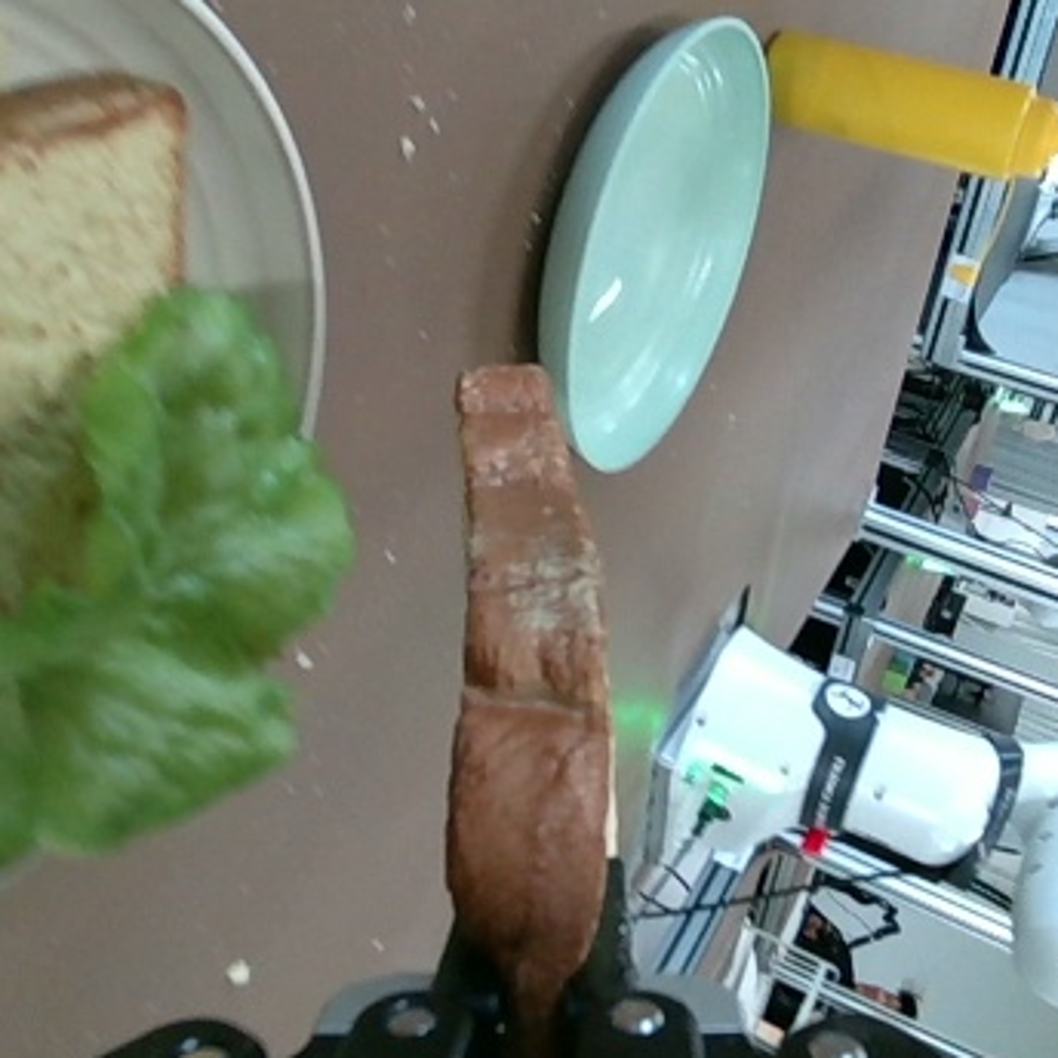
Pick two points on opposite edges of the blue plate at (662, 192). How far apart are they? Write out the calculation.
True size ≈ 18.8 cm
Opposite edges: (594, 467), (705, 22)
Size in the image = √((705 - 594)² + (467 - 22)²) = 459 px
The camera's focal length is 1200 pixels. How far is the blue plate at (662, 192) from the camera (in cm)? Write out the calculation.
Distance = focal length · true size / size in the image = 1200 · 18.8 / 459 = 49.2 cm
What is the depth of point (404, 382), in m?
0.397
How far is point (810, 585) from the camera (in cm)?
142.0
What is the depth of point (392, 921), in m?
0.548
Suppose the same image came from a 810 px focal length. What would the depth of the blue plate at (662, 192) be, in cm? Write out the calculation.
Distance = focal length · true size / size in the image = 810 · 18.8 / 459 = 33.2 cm
